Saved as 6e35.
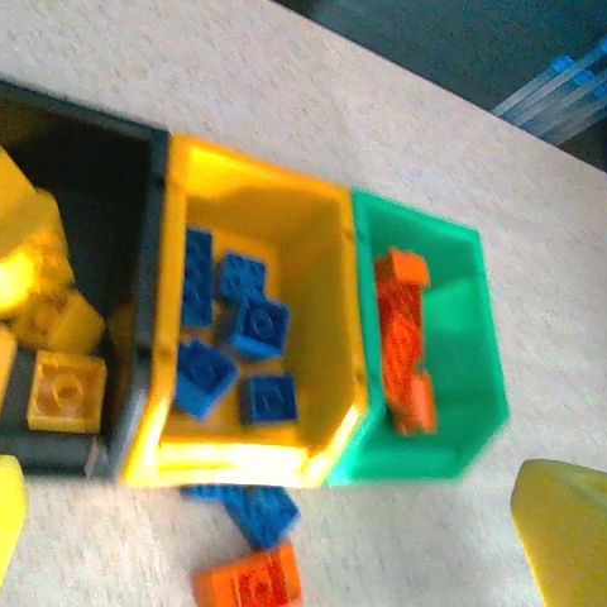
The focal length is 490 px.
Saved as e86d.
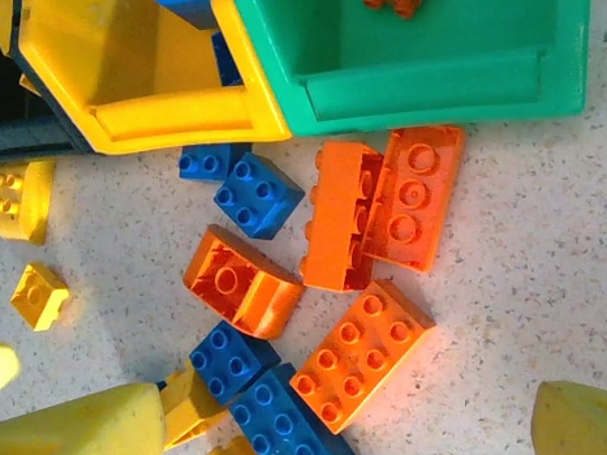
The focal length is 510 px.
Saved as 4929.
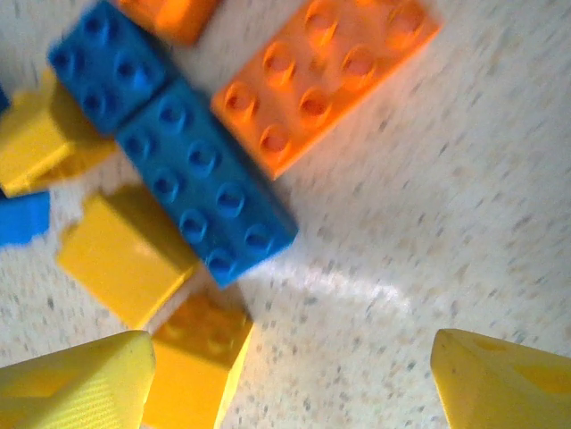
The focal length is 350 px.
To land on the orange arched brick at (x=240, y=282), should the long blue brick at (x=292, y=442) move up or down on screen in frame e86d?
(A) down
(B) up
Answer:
(B)
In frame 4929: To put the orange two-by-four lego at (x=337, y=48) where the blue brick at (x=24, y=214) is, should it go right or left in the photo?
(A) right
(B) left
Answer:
(B)
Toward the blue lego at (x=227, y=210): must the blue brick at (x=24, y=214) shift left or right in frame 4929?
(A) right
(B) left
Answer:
(A)
